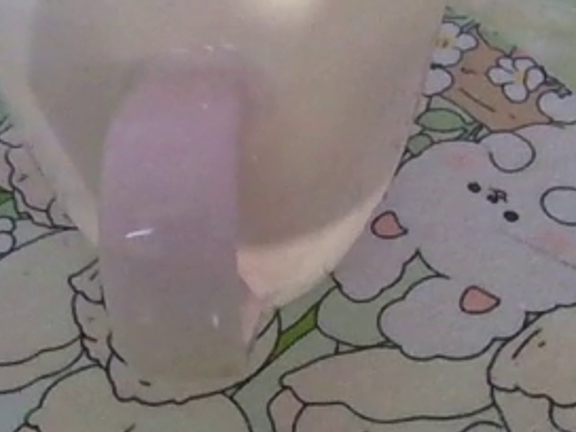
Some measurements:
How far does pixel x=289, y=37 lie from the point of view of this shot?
The depth is 10.2 centimeters.

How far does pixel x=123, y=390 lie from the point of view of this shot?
The depth is 16.9 centimeters.

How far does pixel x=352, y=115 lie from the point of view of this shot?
The depth is 12.2 centimeters.

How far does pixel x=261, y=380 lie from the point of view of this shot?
The depth is 17.0 centimeters.

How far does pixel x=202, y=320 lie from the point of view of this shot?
The depth is 9.0 centimeters.

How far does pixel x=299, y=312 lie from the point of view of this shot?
The depth is 18.0 centimeters.

